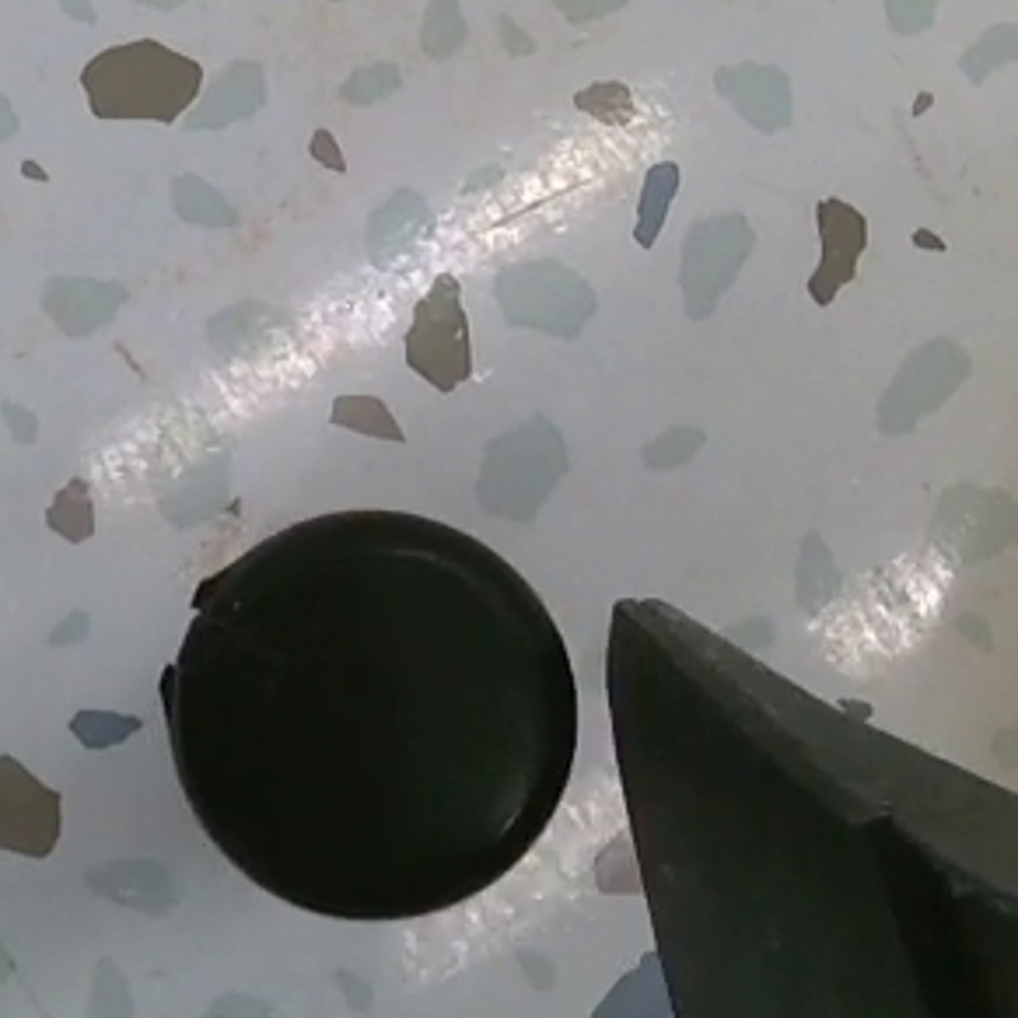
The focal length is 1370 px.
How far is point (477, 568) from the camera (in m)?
0.136
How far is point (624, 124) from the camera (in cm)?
24.7
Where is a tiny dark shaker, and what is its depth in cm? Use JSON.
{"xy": [369, 715], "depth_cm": 13.4}
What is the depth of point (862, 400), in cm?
24.4
